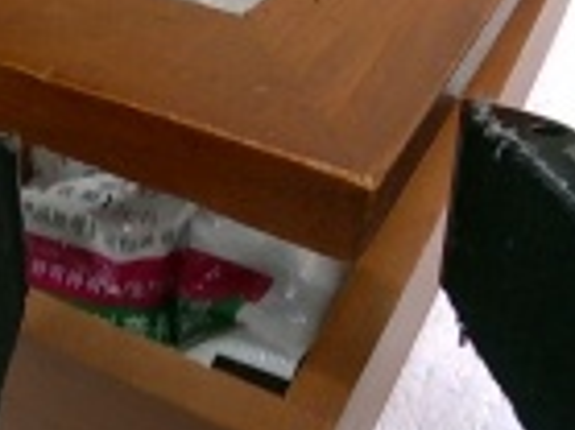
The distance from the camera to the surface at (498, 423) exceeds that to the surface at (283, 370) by 2.2 inches.
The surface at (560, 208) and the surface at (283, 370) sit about 1.4 inches from each other.
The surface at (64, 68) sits 3.7 inches from the camera.
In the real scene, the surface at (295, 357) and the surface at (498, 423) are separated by 2.7 inches, point to point.
